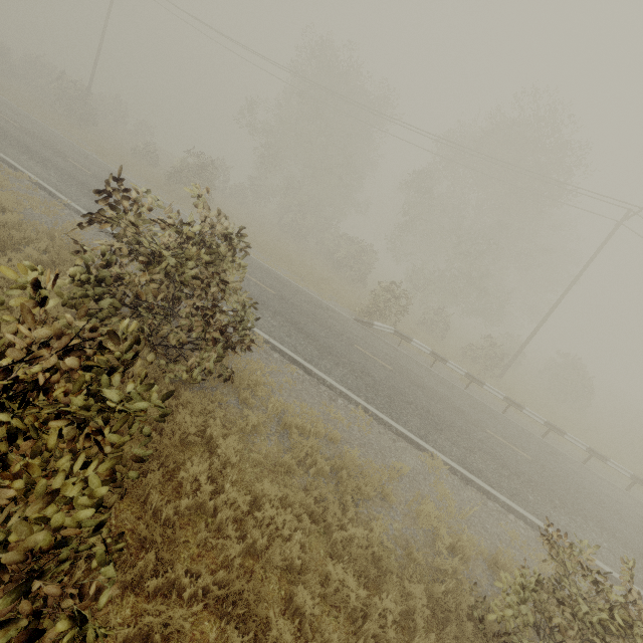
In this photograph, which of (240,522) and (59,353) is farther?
(240,522)

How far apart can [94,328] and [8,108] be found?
28.6m

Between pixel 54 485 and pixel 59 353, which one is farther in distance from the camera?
pixel 59 353

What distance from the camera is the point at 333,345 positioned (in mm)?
12047

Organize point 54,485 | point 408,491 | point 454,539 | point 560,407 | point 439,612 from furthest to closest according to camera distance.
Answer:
point 560,407 > point 408,491 > point 454,539 > point 439,612 > point 54,485

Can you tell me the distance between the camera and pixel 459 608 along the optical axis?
506 centimetres

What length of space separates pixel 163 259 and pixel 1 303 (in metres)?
2.85

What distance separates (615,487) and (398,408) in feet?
37.9

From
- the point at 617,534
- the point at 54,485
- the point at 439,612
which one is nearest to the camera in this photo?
the point at 54,485

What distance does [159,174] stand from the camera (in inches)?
1040

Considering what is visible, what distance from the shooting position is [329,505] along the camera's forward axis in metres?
5.57

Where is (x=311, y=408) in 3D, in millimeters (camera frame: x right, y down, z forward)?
(-243, 2213, 8188)

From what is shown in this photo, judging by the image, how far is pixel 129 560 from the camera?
398cm

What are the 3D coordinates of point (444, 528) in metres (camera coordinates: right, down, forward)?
(2.40, 4.05, 6.27)

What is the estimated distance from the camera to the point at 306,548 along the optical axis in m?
5.06

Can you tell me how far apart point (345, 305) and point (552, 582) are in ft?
48.9

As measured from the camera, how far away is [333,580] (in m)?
4.49

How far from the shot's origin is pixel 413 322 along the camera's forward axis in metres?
23.2

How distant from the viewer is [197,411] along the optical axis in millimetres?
5898

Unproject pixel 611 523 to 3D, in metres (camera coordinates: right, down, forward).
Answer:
(9.28, 6.48, 10.30)

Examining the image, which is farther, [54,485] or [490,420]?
[490,420]

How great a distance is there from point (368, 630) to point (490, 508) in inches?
214
